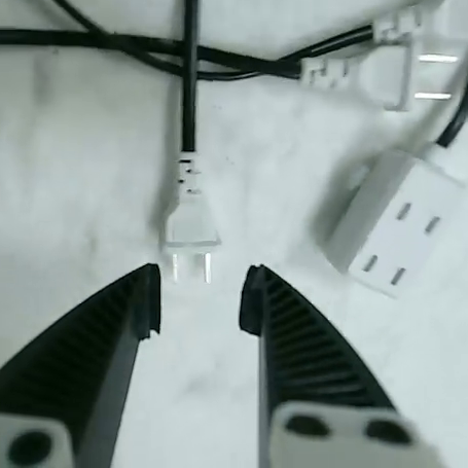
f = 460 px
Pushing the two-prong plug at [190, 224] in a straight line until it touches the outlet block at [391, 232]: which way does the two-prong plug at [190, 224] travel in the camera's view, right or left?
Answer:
right
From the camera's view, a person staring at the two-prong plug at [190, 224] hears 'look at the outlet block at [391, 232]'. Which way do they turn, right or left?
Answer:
right
